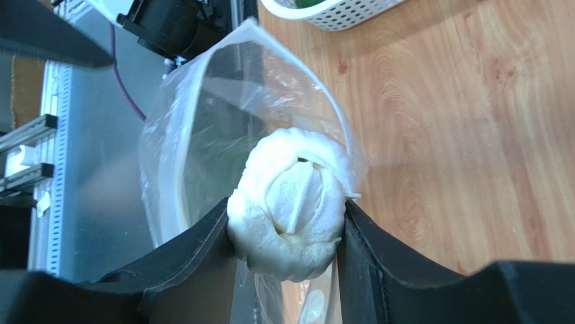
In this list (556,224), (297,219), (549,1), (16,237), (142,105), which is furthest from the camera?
(16,237)

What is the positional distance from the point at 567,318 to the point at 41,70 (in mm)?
1100

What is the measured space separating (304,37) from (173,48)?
0.556ft

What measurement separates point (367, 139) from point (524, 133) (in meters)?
0.15

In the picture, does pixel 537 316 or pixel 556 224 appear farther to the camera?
pixel 556 224

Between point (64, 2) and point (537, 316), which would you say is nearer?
point (537, 316)

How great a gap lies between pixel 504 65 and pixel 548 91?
0.04 meters

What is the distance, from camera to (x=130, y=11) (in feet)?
1.41

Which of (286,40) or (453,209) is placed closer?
(453,209)

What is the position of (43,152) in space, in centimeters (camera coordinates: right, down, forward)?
(-53.8, -2.0, 79.7)

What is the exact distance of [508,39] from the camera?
352 millimetres

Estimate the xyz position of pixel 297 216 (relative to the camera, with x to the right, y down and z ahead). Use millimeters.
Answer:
(3, 17, 114)

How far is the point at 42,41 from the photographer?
0.504ft

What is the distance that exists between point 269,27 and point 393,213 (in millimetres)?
311

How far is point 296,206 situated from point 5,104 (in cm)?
154.3

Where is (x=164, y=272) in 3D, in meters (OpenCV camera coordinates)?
(-0.026, 0.023, 0.077)

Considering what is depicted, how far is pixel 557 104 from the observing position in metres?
0.32

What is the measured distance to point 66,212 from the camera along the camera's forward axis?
0.72 meters

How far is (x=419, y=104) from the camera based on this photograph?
1.269ft

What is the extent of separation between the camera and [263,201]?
0.12 metres

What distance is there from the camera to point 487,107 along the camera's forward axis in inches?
13.82

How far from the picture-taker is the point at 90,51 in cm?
16.3

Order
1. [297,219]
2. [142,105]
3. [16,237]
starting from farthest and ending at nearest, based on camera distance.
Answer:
[16,237], [142,105], [297,219]
